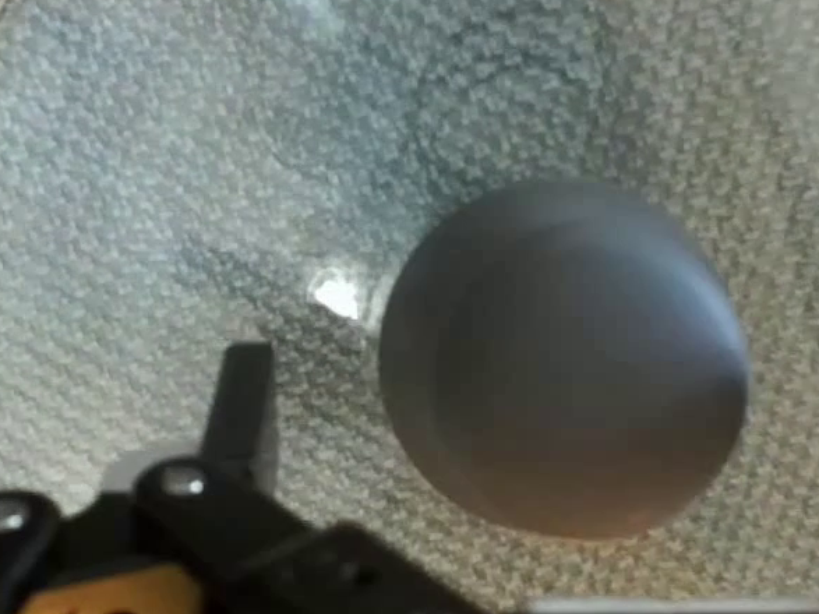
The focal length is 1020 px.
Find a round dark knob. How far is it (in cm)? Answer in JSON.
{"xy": [561, 341], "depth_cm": 16.0}
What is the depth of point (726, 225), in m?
0.213
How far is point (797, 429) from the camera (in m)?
0.217
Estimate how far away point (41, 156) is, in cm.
21.0
